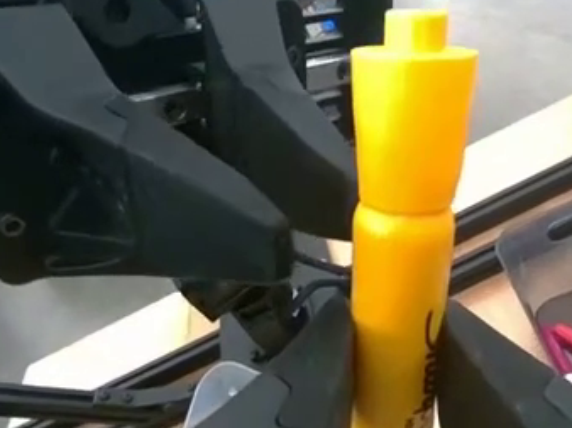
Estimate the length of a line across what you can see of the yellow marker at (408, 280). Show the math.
Actual size ≈ 1.7 cm
Opposite edges: (351, 279), (449, 281)
Apparent size = sqrt((449 - 351)^2 + (281 - 279)^2) = 98 px
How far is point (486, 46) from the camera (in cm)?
272.9
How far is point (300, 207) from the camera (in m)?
0.12
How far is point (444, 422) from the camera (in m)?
0.10
